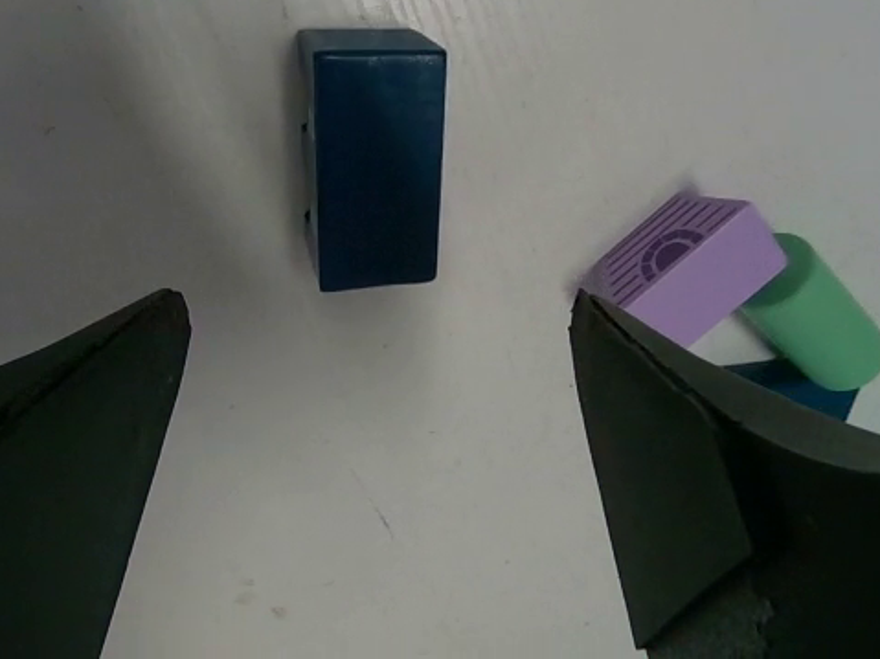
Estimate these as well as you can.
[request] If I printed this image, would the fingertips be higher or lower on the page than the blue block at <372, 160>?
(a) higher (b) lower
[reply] b
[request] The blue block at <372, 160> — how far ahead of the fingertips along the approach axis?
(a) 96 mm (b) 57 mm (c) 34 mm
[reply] c
